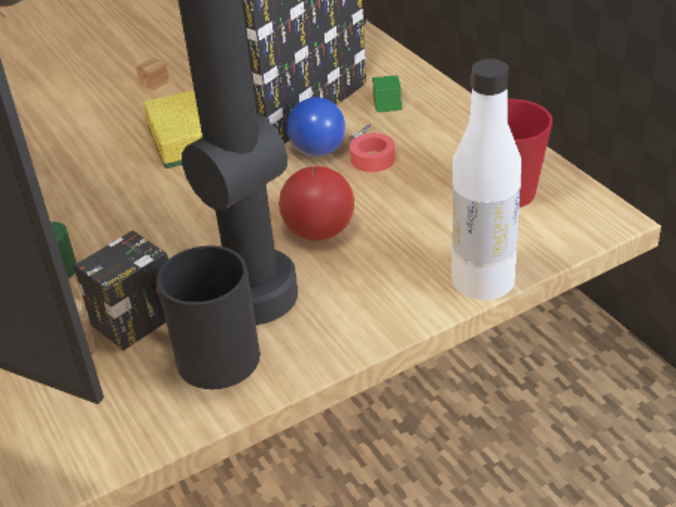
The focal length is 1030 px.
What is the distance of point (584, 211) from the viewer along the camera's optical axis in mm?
1068

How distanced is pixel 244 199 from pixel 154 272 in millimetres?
104

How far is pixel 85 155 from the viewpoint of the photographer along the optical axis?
1209mm

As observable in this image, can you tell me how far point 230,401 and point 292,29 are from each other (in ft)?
1.47

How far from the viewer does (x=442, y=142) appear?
1.18 meters

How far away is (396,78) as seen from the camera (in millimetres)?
1238

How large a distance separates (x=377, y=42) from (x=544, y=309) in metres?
0.68

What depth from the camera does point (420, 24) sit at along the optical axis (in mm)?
2003

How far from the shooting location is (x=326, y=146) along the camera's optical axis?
114.3 centimetres

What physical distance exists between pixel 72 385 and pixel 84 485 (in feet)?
0.31

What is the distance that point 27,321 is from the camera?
0.77 m

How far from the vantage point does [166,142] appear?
115.6 cm

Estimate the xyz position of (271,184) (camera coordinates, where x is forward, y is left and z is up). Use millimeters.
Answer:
(1141, 73, 77)

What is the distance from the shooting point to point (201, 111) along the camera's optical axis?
0.84 meters

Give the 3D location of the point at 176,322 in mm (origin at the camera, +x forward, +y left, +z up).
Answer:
(866, 136, -58)

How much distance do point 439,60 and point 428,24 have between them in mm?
72

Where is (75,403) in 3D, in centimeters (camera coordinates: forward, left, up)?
(90.6, 23.1, -13.1)
